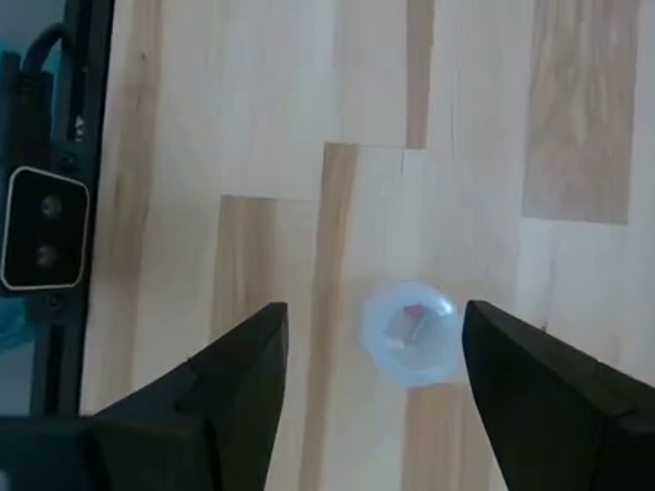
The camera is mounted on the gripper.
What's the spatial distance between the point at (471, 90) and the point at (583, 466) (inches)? around 6.9 in
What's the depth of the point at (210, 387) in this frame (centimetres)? around 6.7 cm
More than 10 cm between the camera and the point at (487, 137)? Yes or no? yes
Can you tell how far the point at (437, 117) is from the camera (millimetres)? around 205 mm
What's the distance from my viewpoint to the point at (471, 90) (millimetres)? around 205 mm
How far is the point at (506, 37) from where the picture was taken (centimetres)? around 20.5 cm
